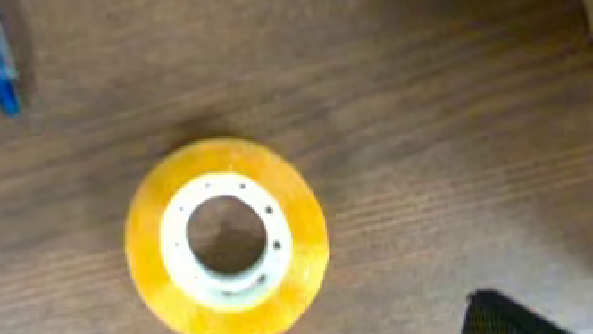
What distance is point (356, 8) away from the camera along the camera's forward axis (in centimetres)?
17.9

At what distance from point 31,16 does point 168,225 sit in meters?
0.079

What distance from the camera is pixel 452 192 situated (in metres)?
0.185

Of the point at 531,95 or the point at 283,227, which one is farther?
the point at 531,95

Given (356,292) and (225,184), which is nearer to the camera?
(225,184)

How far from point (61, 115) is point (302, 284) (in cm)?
8.8

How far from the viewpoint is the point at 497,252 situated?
18.8 cm

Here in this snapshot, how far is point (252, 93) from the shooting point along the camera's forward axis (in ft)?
0.580

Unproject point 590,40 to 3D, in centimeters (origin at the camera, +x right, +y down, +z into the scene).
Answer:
(9.0, -4.0, 18.8)

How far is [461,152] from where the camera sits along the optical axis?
0.607 feet

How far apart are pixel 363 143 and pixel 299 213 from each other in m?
0.034

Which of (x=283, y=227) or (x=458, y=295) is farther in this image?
(x=458, y=295)

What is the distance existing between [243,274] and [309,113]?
52mm

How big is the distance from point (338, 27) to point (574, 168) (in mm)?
84

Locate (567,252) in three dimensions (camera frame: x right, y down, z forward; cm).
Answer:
(8.1, 2.5, 19.0)

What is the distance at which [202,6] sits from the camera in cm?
17.4

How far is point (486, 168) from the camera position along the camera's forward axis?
186 mm

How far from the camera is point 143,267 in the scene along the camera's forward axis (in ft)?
0.516

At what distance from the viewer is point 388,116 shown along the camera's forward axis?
182 mm

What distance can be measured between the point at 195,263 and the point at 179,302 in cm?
1.1

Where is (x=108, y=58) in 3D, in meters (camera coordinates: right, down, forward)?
(-0.058, -0.033, 0.171)
